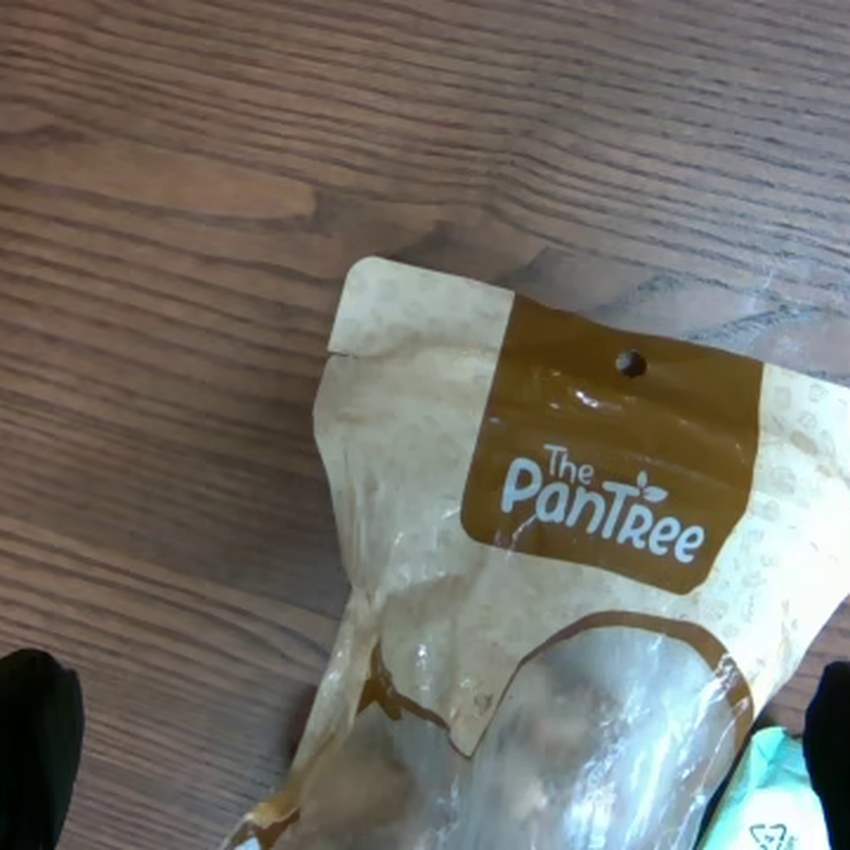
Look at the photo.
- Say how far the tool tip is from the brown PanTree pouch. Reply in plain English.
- Estimated at 9.9 centimeters.
